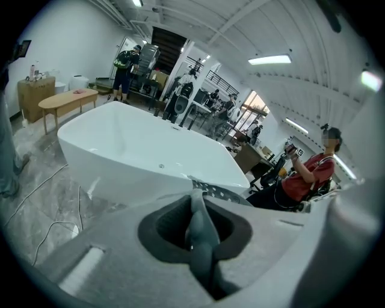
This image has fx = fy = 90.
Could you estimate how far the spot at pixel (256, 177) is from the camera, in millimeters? 1768 mm
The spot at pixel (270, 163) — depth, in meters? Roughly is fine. 1.51 m
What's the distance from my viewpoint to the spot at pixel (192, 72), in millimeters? 1761 mm
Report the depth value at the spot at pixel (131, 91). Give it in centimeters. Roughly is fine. 202 cm
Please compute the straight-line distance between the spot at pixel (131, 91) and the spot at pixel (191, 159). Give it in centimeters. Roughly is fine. 267 cm
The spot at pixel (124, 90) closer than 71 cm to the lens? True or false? false
